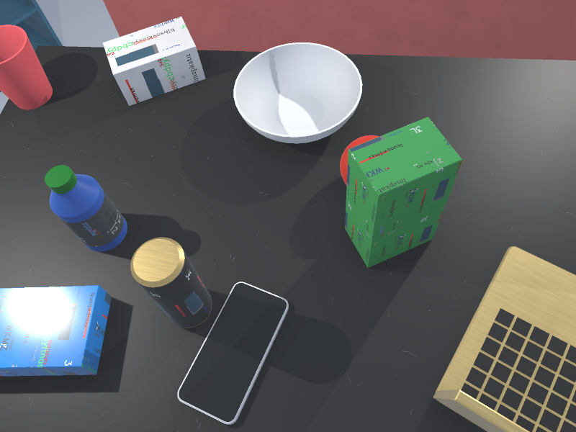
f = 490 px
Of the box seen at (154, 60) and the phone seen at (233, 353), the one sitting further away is the box.
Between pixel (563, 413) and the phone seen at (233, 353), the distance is 34 centimetres.
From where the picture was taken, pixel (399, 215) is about 51 centimetres away.
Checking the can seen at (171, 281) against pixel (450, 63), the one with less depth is the can seen at (171, 281).
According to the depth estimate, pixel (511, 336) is 52 centimetres from the camera.
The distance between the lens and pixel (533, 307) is 54 centimetres.
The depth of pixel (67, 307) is 56 centimetres.
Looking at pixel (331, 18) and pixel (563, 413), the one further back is pixel (331, 18).
